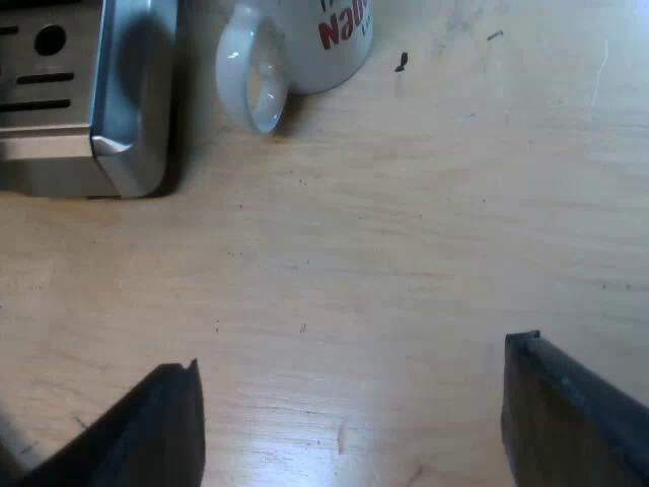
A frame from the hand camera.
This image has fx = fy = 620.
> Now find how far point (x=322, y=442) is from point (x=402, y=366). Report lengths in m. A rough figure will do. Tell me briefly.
It comes to 0.06 m.
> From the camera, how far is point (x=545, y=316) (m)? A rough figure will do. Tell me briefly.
Looks like 0.32 m.
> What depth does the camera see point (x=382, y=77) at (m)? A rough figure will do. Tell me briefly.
I'd estimate 0.37 m.
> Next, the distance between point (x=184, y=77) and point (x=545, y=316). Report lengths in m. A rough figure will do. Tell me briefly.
Close to 0.26 m.
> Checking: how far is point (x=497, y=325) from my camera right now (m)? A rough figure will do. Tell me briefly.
That's 0.33 m.
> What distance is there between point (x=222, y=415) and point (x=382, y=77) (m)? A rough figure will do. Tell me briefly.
0.21 m
